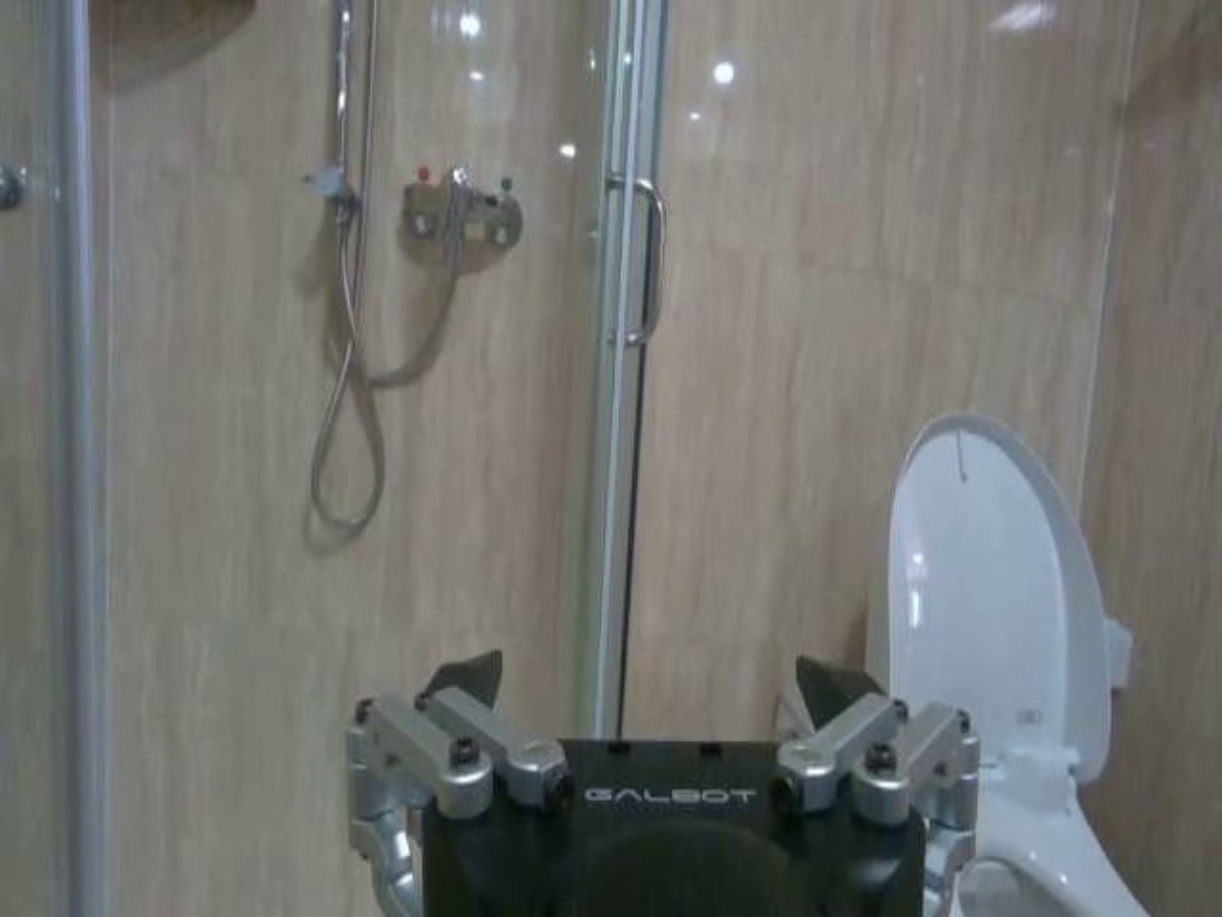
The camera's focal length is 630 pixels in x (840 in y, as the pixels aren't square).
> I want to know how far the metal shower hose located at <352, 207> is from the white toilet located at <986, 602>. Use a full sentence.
Measured in 3D, the distance from the metal shower hose located at <352, 207> to the white toilet located at <986, 602> is 117.9 centimetres.
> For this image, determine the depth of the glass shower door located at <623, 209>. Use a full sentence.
The glass shower door located at <623, 209> is at a depth of 77.2 centimetres.
